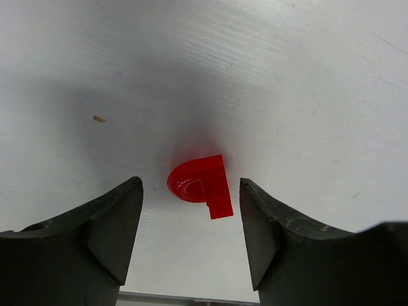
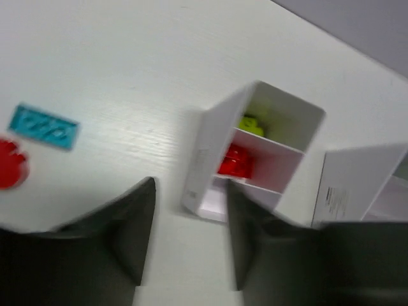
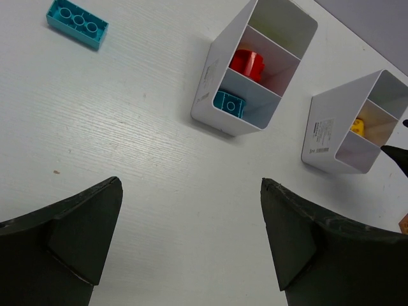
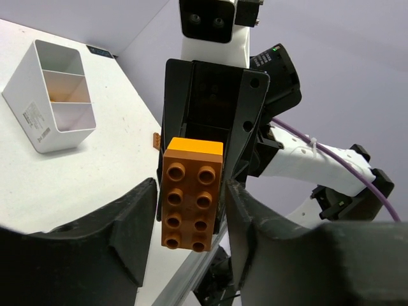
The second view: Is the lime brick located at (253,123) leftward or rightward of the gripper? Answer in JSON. {"value": "right"}
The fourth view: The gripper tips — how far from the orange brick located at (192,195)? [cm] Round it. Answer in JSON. {"value_cm": 1}
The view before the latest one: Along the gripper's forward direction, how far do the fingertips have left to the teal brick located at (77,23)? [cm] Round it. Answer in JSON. {"value_cm": 25}
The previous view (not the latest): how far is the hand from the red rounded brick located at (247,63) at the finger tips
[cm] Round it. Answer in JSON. {"value_cm": 23}
